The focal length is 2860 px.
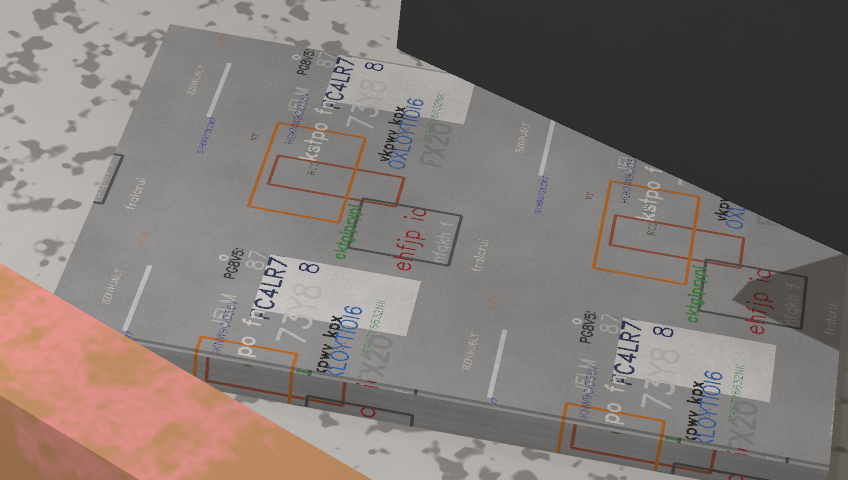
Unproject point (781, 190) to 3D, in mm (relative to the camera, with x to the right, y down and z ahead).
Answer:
(75, -10, 603)

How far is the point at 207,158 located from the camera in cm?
78.7

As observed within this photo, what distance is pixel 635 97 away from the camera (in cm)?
61.2

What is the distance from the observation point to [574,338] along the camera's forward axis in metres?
0.742

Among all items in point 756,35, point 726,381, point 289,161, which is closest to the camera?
point 756,35

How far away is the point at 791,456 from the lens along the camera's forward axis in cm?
71.4

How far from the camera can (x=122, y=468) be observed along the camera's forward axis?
36.9 cm

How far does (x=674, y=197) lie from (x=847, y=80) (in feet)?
0.706

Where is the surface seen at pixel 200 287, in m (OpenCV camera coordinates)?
(-0.058, 0.012, 0.744)

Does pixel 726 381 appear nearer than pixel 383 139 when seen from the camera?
Yes

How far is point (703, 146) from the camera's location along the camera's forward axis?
1.997 feet

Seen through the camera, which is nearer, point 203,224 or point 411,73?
point 203,224

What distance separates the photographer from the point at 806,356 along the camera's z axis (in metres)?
0.745

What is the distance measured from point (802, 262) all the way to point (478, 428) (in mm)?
110

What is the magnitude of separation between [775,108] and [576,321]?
0.165 m

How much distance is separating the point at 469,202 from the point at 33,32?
0.152 m

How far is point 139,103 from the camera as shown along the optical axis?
804mm

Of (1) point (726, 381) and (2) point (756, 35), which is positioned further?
(1) point (726, 381)

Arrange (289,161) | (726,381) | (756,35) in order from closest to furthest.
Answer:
(756,35) → (726,381) → (289,161)

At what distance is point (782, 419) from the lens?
28.54 inches

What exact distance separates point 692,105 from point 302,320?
167 mm

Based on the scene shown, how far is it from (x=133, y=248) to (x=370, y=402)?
8.0 cm

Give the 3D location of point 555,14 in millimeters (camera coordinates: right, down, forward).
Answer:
(28, -48, 613)
